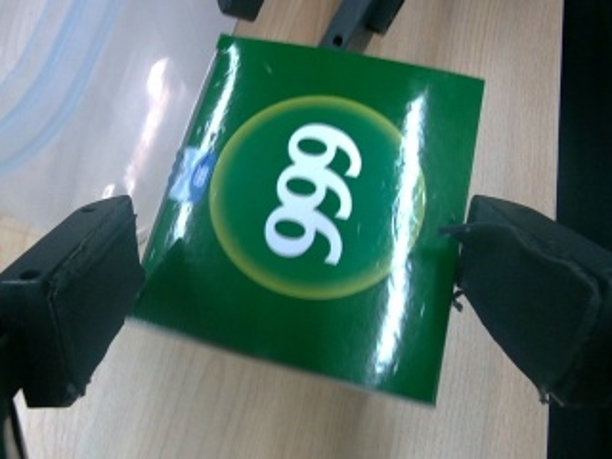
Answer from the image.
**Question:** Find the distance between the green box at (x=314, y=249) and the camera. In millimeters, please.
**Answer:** 92 mm.

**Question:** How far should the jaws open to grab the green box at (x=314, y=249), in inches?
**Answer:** 2.6 in.

